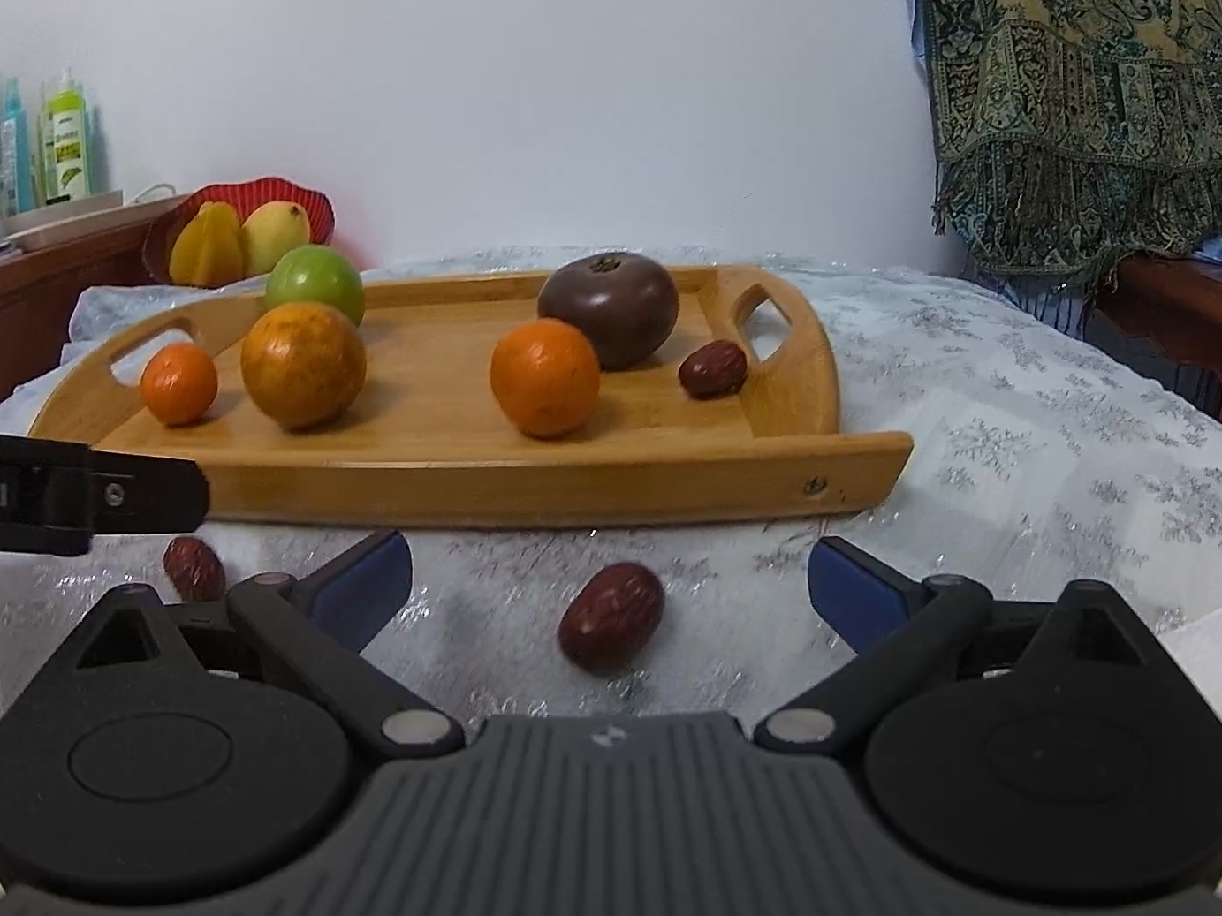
The tangerine at pixel x=542, y=364 measures 3.9 cm across.
From the viewpoint of this photo, the tangerine at pixel x=542, y=364 is 22.7 cm away.
The z-distance from the camera to the bamboo tray is 19.4 cm.
